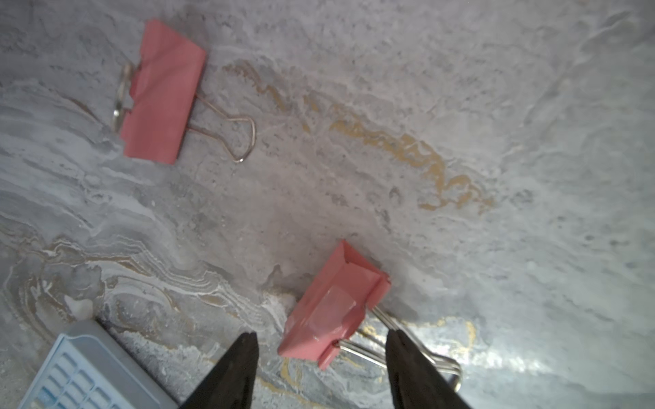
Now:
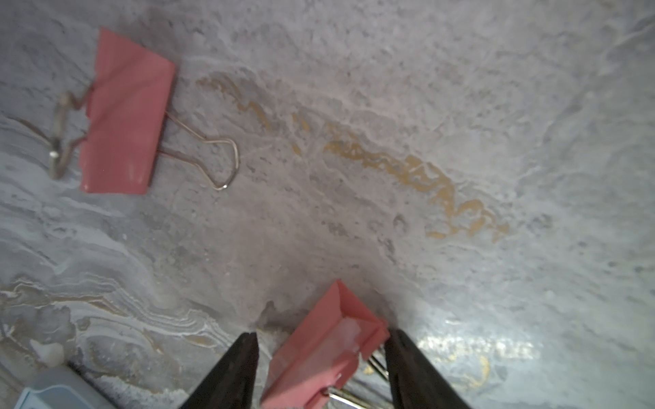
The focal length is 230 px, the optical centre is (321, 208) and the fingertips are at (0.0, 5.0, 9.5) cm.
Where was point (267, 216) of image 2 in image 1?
[278, 187]
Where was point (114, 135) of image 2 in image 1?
[153, 110]
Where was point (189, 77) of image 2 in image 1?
[217, 64]
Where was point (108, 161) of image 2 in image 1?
[147, 132]
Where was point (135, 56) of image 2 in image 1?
[175, 42]
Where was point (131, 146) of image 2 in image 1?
[166, 120]
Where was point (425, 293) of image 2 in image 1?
[416, 261]
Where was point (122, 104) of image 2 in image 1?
[161, 83]
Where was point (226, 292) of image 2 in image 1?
[239, 255]
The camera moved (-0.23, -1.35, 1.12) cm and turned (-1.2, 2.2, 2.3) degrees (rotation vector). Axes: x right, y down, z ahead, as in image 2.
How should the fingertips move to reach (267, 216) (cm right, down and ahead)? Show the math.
Same point in image 1: (278, 187)
Lens distortion: small
Corrected for the turn = (278, 187) rotated by (1.2, -2.2, -2.3) degrees = (268, 184)
Shift in y = 184 − 216 = -32 px
Pixels from centre = 184 − 208 = -24 px
Depth = (focal length × move down − pixels from centre × move ahead) / shift = (230 × (-1.35) − (-24) × 1.12) / (-32) = (-310.5 − (-26.88)) / (-32) = -283.62 / (-32) = 8.9 cm
Right of the camera = (x − centre x) × depth / focal length = (267 − 321) × 8.9 / 230 = -2.1 cm
Down from the camera = (y − centre y) × depth / focal length = (216 − 208) × 8.9 / 230 = 0.3 cm
From the fingertips = (right, down, depth) − fingertips = (-2.1, 0.3, 8.9) − (0.0, 5.0, 9.5) = (-2.1, -4.7, -0.6) cm
Is that point where the fingertips would close? no
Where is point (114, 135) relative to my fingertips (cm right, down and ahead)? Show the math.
Same point in image 1: (153, 110)
Lens distortion: small, but non-square pixels can throw off triangulation
Depth by eye ≈ 8.2 cm
Right of the camera = (x − centre x) × depth / focal length = (114 − 321) × 8.2 / 230 = -7.4 cm
Down from the camera = (y − centre y) × depth / focal length = (135 − 208) × 8.2 / 230 = -2.6 cm
From the fingertips = (right, down, depth) − fingertips = (-7.4, -2.6, 8.2) − (0.0, 5.0, 9.5) = (-7.4, -7.6, -1.3) cm
Is that point where the fingertips would close? no
